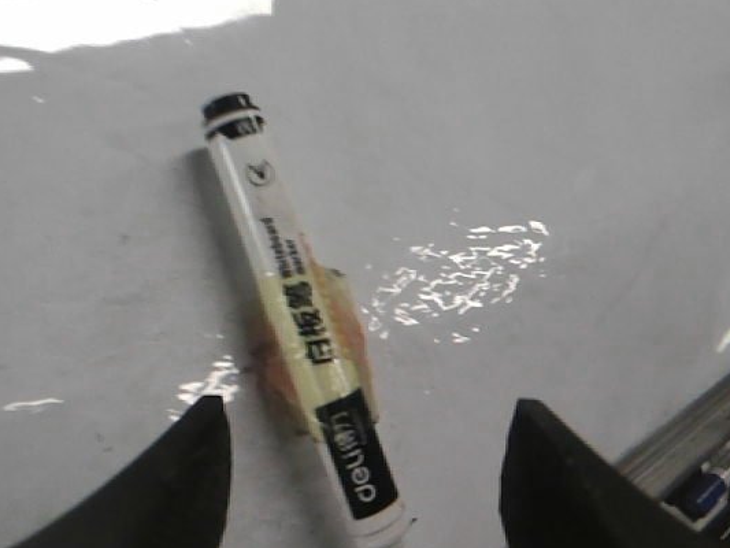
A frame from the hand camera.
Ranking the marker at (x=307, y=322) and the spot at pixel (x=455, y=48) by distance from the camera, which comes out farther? The spot at pixel (x=455, y=48), I'd say.
